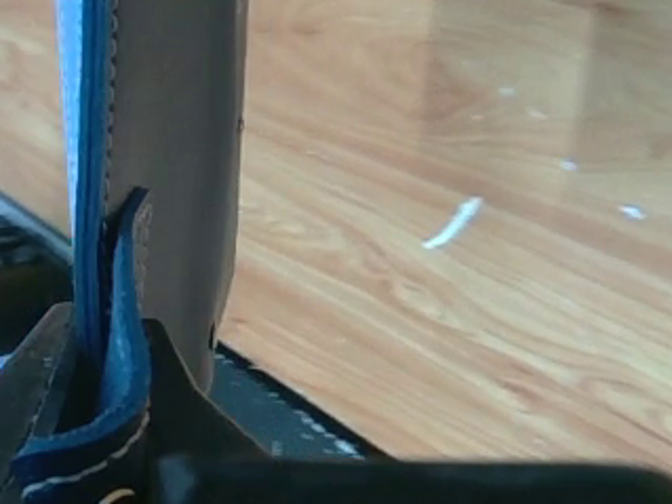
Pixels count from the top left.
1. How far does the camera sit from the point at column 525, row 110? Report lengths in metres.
0.34 metres
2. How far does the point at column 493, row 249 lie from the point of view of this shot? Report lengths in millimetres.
357 millimetres
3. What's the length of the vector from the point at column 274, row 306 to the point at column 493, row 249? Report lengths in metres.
0.13 metres
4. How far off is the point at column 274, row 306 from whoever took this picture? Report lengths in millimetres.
453 millimetres
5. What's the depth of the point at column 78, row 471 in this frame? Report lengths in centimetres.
8 centimetres
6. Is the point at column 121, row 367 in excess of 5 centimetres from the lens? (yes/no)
yes
